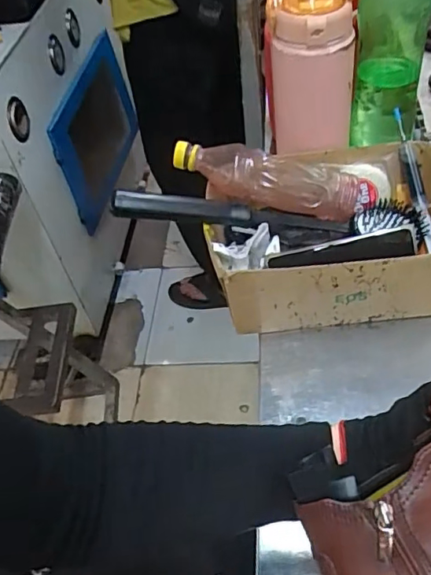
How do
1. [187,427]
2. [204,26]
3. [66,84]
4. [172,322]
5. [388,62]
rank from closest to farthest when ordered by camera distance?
[187,427], [388,62], [204,26], [66,84], [172,322]

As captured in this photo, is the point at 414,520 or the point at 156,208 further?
the point at 156,208

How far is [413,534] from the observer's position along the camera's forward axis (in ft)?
0.928

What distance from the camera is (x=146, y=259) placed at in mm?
1749

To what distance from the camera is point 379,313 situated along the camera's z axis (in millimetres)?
590

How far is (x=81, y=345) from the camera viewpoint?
1.438m

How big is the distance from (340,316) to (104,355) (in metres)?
1.045

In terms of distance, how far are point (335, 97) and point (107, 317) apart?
1072 mm

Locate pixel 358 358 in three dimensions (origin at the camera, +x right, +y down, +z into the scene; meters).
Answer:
(0.159, 0.079, 0.579)

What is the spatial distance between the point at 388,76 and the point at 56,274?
2.870 feet

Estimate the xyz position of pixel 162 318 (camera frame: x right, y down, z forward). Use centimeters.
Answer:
(-15.3, 9.3, 158.8)

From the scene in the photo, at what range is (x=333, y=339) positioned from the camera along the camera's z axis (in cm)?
60.6

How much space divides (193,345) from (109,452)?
1.195m

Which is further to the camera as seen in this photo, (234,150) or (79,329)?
(79,329)

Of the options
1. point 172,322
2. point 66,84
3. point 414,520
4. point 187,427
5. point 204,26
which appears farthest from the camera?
point 172,322

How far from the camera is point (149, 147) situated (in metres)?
1.665

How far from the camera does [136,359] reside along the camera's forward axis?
60.00 inches

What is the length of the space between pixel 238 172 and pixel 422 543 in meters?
0.467

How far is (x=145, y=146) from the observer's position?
166.2 centimetres

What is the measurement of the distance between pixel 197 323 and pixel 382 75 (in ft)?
3.254

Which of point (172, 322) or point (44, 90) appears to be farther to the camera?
point (172, 322)

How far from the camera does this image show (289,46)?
600 mm

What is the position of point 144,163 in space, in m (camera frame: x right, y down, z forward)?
(-0.219, -0.386, 1.732)
